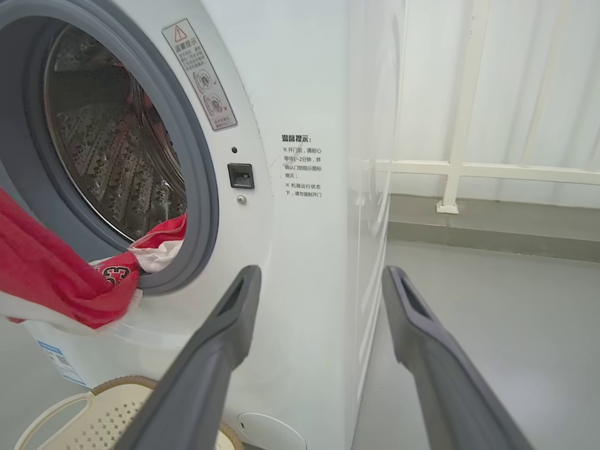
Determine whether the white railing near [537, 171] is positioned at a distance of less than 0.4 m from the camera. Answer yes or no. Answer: no
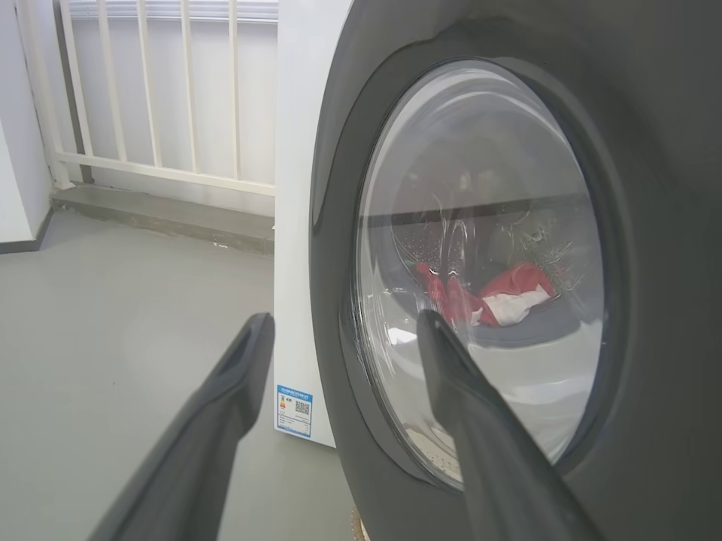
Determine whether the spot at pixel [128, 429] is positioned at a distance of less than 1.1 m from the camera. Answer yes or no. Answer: yes
